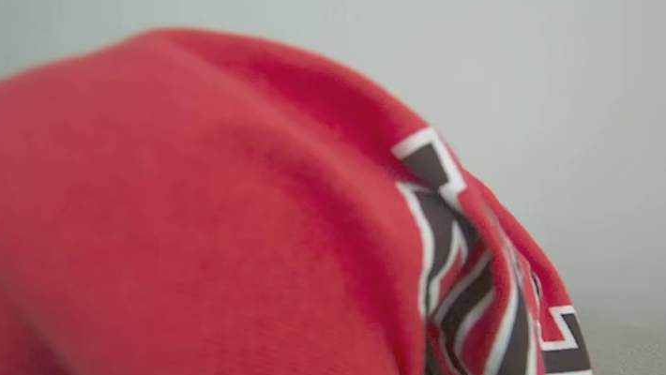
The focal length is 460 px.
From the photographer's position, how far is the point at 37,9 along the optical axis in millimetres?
631

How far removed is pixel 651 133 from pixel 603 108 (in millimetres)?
70

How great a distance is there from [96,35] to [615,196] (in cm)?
68.8

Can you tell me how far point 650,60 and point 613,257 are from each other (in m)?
0.258

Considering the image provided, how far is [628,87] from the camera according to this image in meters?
0.531

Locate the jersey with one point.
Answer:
(154, 276)

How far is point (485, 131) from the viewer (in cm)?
58.1

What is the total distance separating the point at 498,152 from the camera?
0.586 metres

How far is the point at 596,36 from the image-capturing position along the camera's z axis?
1.709 feet

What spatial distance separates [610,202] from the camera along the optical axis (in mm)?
580

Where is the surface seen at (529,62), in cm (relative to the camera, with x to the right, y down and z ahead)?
(22.7, -14.4, 54.3)

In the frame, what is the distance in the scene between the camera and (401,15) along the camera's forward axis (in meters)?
0.555

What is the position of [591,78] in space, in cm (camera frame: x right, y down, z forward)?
(30.0, -12.8, 53.5)

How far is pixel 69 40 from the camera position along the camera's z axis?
2.089 feet
